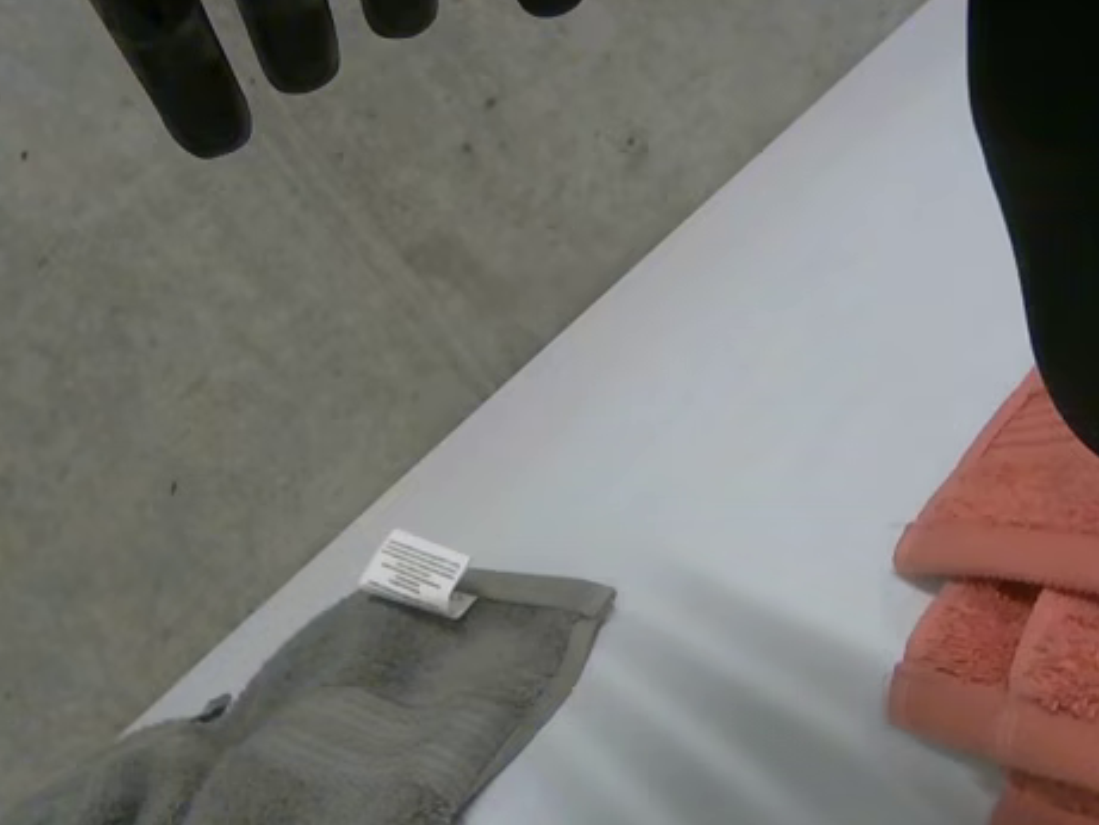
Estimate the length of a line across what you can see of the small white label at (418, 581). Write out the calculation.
Physical span ≈ 2.4 cm
Edges: (411, 604), (431, 543)
Span in the image = √((431 - 411)² + (604 - 543)²) = 64 px
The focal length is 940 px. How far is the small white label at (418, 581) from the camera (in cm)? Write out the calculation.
Distance from the camera = focal length · physical span / span in the image = 940 · 2.4 / 64 = 35.2 cm
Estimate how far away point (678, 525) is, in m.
0.373
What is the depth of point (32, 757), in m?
0.592
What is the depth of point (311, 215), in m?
0.648
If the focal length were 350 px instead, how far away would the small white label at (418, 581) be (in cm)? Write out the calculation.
Distance from the camera = focal length · physical span / span in the image = 350 · 2.4 / 64 = 13.1 cm
